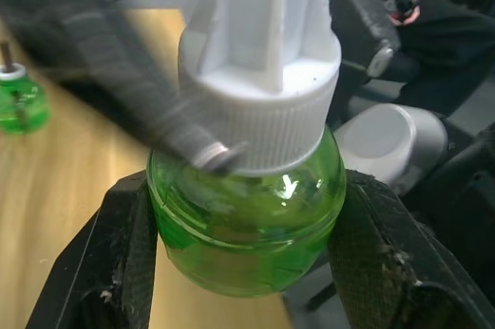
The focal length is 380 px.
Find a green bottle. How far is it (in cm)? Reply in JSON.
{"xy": [20, 106], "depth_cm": 29.9}
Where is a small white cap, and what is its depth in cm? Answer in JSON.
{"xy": [260, 47], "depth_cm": 5.4}
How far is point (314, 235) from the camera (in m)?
0.07
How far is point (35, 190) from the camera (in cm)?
28.2
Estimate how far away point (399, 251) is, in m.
0.06
